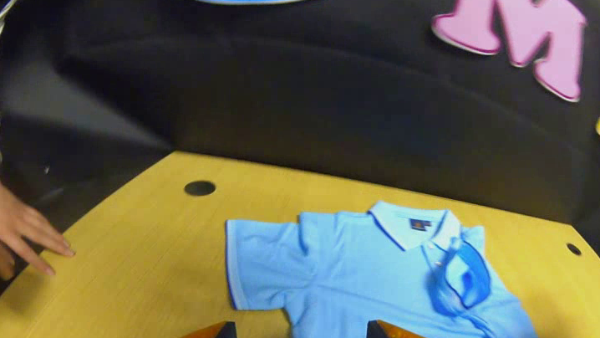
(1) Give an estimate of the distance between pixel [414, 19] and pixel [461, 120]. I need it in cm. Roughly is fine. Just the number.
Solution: 20
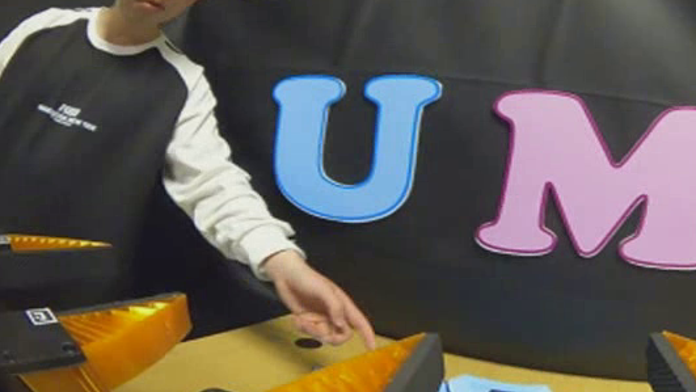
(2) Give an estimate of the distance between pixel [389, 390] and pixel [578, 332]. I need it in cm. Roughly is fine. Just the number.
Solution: 59
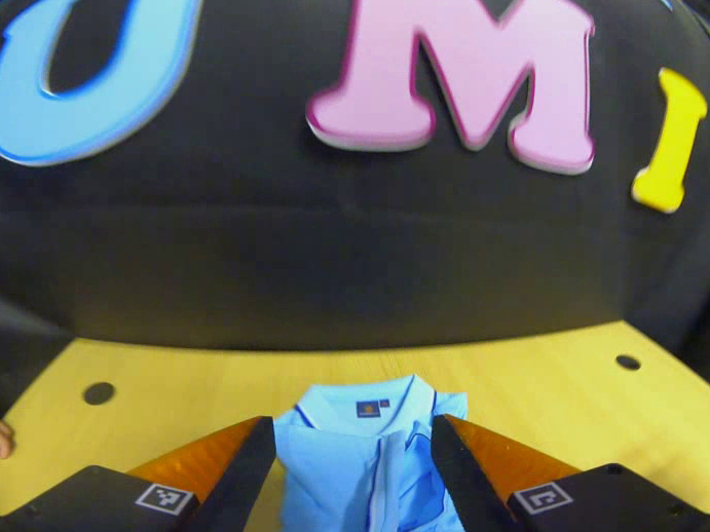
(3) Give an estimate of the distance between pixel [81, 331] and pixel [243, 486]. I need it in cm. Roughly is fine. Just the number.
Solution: 53
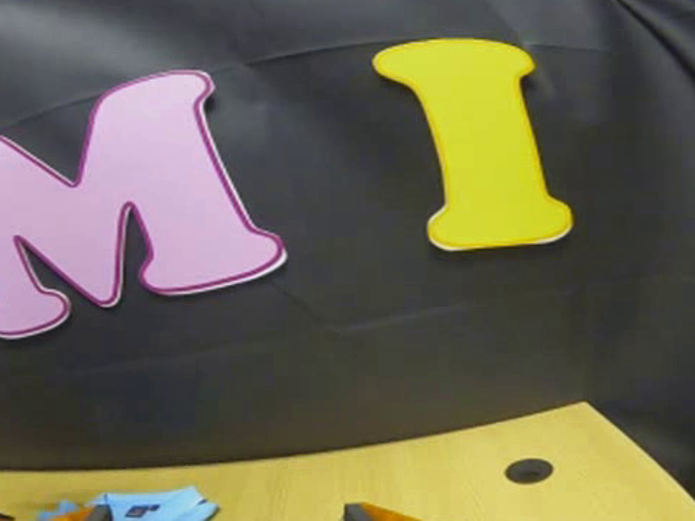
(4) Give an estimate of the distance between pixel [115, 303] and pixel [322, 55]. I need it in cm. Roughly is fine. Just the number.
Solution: 37
